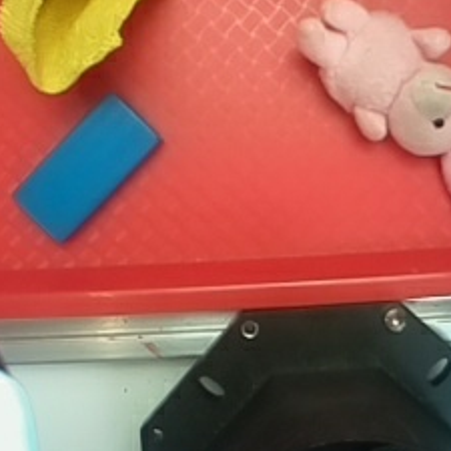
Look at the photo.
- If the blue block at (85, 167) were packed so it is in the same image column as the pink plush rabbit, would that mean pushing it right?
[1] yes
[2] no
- 1
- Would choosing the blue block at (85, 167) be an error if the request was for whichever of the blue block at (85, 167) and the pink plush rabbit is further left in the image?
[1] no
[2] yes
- 1
